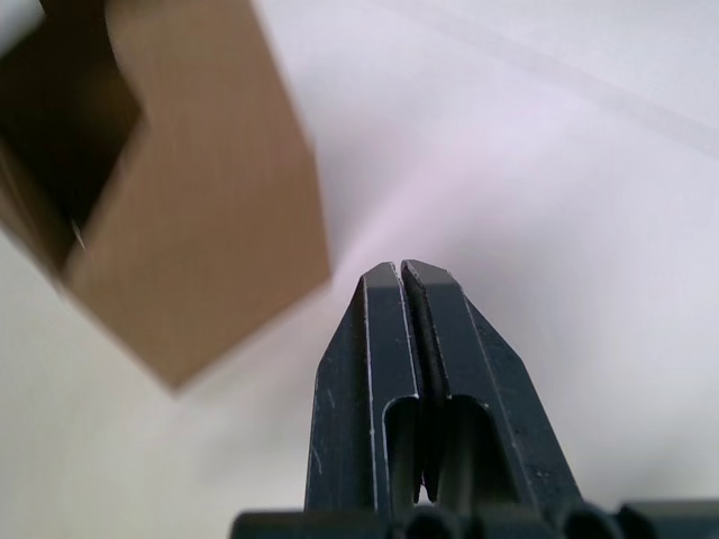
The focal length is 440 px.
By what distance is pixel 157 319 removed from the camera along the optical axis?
0.118 meters

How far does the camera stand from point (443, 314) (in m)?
0.071

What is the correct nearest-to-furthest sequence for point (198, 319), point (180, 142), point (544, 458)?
1. point (544, 458)
2. point (180, 142)
3. point (198, 319)

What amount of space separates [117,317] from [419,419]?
0.084m

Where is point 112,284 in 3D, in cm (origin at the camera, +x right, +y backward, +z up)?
(-5.9, -10.2, -0.4)

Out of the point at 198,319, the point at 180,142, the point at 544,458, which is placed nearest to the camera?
the point at 544,458

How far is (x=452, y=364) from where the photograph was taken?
2.50 inches

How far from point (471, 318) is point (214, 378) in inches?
4.25

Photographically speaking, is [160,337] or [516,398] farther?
[160,337]

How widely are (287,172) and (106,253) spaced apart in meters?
0.046

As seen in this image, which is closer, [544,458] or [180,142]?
[544,458]

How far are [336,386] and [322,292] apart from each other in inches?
3.91

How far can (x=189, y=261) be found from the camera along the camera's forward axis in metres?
0.112

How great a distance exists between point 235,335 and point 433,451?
97mm

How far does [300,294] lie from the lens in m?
0.156

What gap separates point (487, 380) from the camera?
0.204 feet

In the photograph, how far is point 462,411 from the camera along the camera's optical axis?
61 millimetres

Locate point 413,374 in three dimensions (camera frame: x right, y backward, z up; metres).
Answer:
(0.007, -0.063, -0.015)

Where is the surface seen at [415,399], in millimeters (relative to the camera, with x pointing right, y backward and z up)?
(7, -60, -18)

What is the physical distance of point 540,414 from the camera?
0.061 meters

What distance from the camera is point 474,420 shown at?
0.197 feet

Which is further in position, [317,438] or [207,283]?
[207,283]

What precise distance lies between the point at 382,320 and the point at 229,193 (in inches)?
2.17
